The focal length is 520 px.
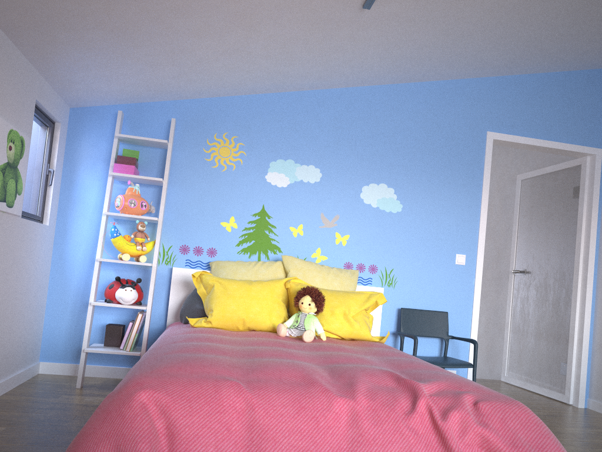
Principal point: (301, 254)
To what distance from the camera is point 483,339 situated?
5.93 meters

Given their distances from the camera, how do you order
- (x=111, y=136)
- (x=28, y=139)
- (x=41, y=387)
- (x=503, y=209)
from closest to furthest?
(x=28, y=139)
(x=41, y=387)
(x=111, y=136)
(x=503, y=209)

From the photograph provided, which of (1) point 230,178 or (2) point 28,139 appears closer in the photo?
(2) point 28,139

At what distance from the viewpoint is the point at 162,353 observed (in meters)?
2.19

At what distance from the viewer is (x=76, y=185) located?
3632 millimetres

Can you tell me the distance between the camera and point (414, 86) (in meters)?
4.07

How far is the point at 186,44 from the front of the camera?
9.44ft

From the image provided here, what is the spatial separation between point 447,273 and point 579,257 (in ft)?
3.98

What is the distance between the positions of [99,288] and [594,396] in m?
3.90

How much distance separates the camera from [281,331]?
9.73 feet

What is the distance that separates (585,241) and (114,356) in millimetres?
3818

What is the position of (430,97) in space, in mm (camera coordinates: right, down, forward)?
(1013, -1233, 4086)

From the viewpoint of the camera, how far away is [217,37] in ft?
9.35

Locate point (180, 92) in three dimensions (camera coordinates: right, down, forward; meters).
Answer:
(-0.84, -1.13, 3.62)

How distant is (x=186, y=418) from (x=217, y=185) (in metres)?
2.41

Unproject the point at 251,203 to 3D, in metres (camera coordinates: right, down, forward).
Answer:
(-0.36, -0.37, 3.83)

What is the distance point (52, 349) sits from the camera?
3572mm

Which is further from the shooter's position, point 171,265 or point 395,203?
point 395,203

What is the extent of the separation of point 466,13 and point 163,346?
96.2 inches

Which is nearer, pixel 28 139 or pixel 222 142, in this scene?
pixel 28 139

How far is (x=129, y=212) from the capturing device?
3455mm

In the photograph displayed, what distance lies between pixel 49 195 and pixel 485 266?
4.64 metres

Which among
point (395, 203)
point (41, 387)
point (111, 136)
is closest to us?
point (41, 387)
